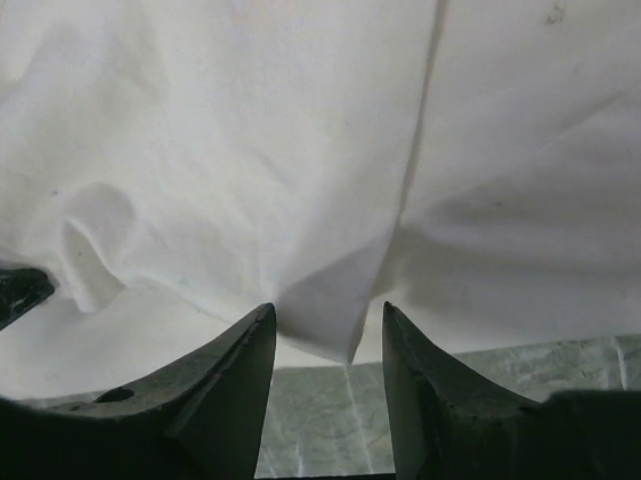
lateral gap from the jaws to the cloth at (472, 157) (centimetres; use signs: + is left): -4.2
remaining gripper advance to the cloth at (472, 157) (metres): 0.023
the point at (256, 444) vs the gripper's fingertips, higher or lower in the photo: lower
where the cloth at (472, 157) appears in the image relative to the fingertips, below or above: above
